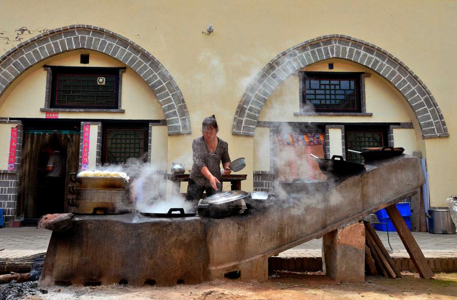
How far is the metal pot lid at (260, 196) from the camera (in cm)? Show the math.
Opposite edges: (250, 195), (268, 195)
True span ≈ 20.5 cm
Span in pixels = 268 - 250 = 18 px
Focal length ≈ 340 px
Distance = focal length * true span / span in pixels = 340 * 20.5 / 18 = 387.2 cm
